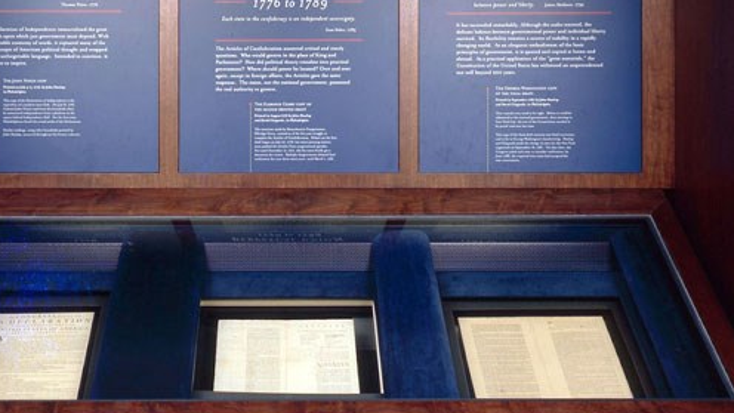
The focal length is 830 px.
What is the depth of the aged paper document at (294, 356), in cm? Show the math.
Edges: (214, 359), (357, 359)
Real size ≈ 30.5 cm
Size in the image = 357 - 214 = 143 px
Depth = focal length × real size / size in the image = 830 × 30.5 / 143 = 177.0 cm
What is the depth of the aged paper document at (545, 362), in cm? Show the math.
Edges: (464, 357), (619, 357)
Real size ≈ 33.0 cm
Size in the image = 619 - 464 = 155 px
Depth = focal length × real size / size in the image = 830 × 33.0 / 155 = 176.7 cm
